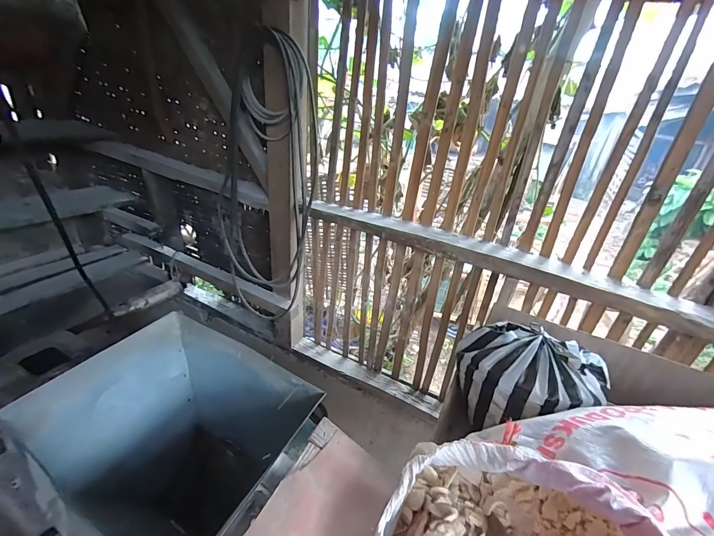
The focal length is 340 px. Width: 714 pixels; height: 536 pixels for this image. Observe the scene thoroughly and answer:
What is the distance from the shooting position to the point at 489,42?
74.3 centimetres

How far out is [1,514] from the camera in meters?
1.118

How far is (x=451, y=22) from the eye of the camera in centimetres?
75.1

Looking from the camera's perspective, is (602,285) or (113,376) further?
(602,285)

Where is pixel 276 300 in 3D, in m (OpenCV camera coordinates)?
(-0.300, 0.121, 1.254)

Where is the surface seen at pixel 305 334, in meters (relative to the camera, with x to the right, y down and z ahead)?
(-0.212, 0.276, 1.394)

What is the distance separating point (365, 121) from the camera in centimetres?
93.3

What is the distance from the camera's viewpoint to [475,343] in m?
0.735

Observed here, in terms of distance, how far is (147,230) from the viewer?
4.690 feet

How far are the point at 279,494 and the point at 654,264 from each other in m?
0.908

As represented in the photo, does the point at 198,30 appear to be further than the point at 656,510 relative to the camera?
Yes

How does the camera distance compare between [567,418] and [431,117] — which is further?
[431,117]

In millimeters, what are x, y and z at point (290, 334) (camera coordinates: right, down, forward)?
(-266, 266, 1357)

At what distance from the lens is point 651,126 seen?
68.2 cm

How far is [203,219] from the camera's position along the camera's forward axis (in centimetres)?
147.7

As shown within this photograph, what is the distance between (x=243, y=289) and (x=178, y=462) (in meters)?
0.777

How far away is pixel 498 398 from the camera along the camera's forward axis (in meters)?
0.667

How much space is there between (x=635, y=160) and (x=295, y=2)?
840 millimetres

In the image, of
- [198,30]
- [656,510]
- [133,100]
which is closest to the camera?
[656,510]

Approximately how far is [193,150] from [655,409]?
1.499 metres

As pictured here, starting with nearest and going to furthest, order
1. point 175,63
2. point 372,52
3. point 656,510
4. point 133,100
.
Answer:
point 656,510
point 372,52
point 175,63
point 133,100

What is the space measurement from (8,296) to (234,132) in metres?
1.150

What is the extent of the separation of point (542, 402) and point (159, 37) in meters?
1.332
